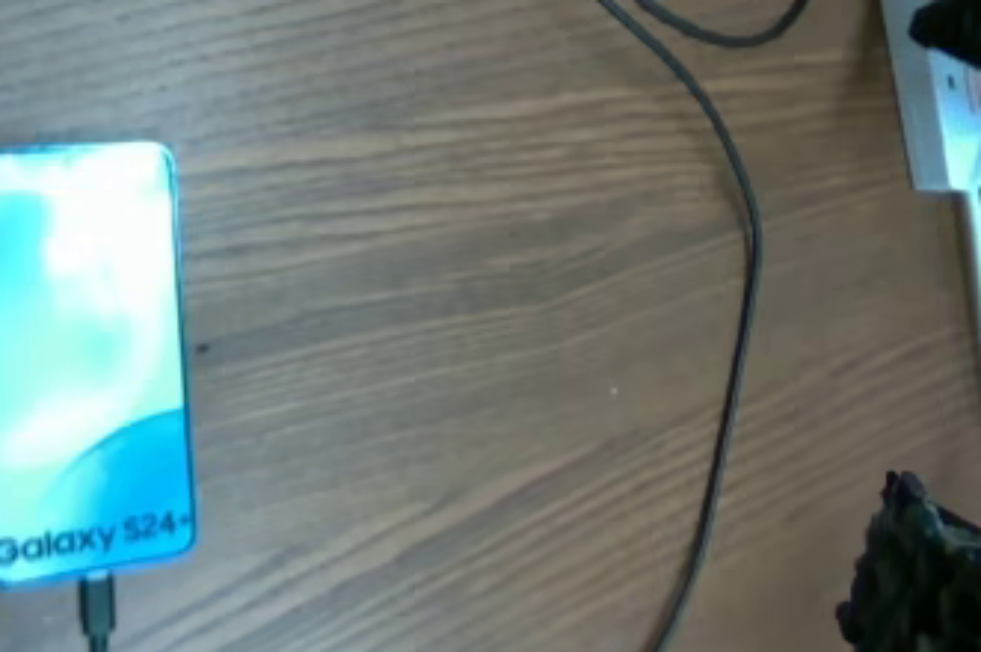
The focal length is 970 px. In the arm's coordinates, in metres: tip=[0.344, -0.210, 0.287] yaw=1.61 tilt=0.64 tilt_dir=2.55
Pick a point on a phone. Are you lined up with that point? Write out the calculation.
Phone: pixel (69, 205)
Spot straight below the gripper: (97, 325)
Offset right in the picture ≈ -0.011 m
Offset up in the picture ≈ 0.044 m
Picture right, in the arm's axes = (cos(yaw), sin(yaw)) = (cos(1.61), sin(1.61)) = (-0.039, 0.999)
Picture up, in the arm's axes = (-sin(yaw), cos(yaw)) = (-0.999, -0.039)
Move = offset right × picture right + offset up × picture up = -0.011 × (-0.039, 0.999) + 0.044 × (-0.999, -0.039) = (-0.044, -0.013) m
New position = tip + move = (0.344, -0.210) + (-0.044, -0.013) = (0.300, -0.223) m
Distance to move = √((-0.044)² + (-0.013)²) = 0.046 m
Lined up (within 0.02 m)? 0.046 ≥ 0.02, so no
